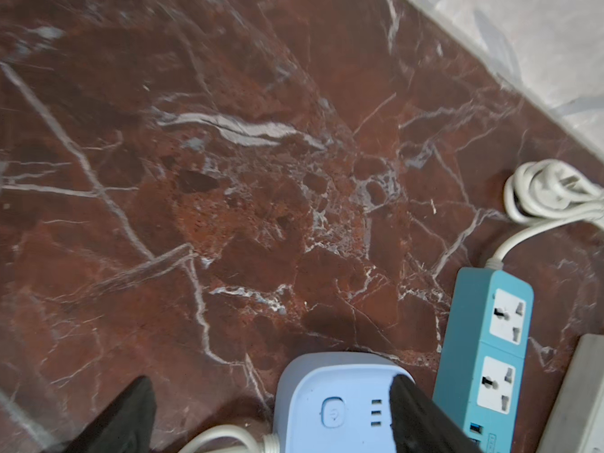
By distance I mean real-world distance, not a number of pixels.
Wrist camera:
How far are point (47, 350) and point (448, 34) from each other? 40.4 cm
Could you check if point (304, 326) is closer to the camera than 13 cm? No
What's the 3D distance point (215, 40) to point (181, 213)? 12.3 cm
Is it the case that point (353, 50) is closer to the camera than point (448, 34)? Yes
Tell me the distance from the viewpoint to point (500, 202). 31.3 cm
